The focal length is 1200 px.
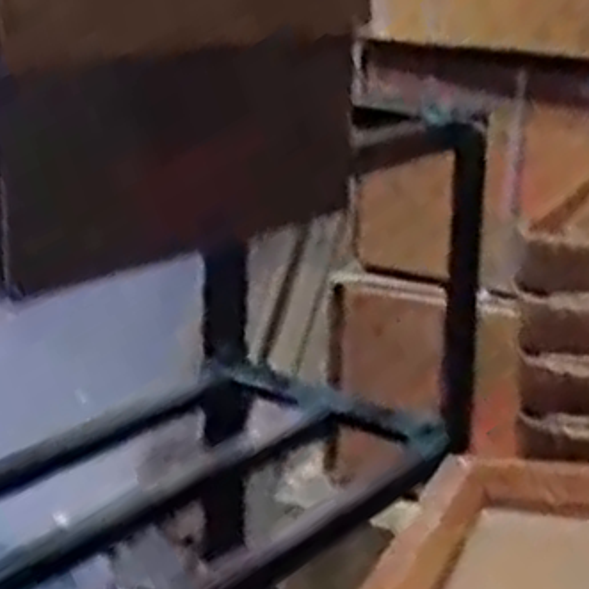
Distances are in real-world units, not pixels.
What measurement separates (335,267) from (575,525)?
1.832 ft

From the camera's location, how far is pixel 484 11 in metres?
0.966

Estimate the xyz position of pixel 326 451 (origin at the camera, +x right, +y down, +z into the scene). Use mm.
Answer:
(31, 153, 1176)

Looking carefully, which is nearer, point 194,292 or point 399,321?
point 194,292

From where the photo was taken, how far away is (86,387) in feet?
3.549

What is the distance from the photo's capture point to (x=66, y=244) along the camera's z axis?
101.6cm

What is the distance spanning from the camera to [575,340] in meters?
0.699

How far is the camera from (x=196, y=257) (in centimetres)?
95.7

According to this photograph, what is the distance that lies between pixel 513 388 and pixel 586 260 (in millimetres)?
100

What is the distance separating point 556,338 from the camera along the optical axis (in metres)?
0.697

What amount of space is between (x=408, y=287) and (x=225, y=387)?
22.2 centimetres

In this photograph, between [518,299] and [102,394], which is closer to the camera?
[518,299]

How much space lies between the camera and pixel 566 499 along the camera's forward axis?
0.682 m

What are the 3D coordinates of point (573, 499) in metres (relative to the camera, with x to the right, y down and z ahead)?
(0.160, 0.117, 0.683)

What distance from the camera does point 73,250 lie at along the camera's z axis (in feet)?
3.334

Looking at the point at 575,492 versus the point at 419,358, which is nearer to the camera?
the point at 575,492

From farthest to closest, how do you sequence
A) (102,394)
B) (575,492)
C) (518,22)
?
(102,394), (518,22), (575,492)

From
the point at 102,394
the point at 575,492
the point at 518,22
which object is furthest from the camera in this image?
the point at 102,394

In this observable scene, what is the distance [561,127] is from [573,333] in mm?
389

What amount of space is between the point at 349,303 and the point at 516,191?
0.695ft

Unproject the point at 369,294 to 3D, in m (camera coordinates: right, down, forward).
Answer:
(0.071, 0.000, 1.144)

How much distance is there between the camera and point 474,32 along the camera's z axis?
0.986 meters

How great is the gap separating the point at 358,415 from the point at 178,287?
0.192 meters
